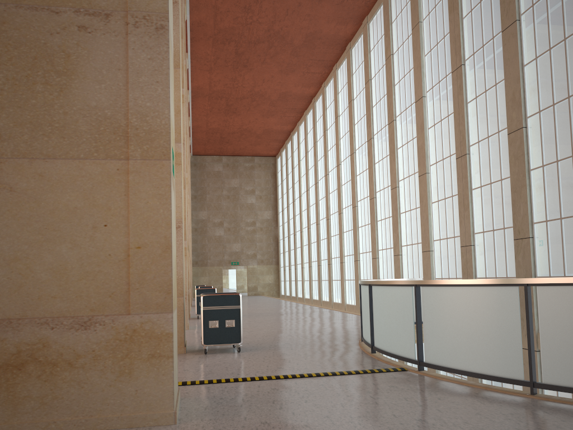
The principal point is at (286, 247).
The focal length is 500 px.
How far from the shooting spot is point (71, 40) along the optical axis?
665 cm

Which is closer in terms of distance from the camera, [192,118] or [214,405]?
[214,405]

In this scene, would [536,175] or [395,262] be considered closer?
[536,175]

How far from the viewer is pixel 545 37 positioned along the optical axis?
14.8 m

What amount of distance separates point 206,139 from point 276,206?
12.9 m

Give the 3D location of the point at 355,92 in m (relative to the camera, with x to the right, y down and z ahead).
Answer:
(4.48, -10.02, 32.08)

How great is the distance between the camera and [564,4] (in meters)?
14.0

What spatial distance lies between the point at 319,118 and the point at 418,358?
34.4 meters

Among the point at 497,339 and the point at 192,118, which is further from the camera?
the point at 192,118

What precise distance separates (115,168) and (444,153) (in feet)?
56.0

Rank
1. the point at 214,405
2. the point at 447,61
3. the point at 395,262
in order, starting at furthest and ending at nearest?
1. the point at 395,262
2. the point at 447,61
3. the point at 214,405

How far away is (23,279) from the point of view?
249 inches

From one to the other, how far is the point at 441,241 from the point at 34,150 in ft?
58.5

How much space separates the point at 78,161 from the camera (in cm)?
656

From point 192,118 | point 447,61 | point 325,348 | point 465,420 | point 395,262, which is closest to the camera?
point 465,420

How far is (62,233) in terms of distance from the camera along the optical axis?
6.46 metres

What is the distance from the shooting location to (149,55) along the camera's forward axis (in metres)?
6.80

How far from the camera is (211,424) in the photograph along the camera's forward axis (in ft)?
21.2

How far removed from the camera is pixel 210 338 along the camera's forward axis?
1271cm

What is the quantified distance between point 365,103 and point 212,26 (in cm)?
1037

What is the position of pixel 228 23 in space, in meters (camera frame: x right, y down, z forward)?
(-3.52, -13.48, 29.78)

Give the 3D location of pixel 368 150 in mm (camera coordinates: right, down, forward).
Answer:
(4881, -5781, 29483)

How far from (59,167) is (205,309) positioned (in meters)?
6.83
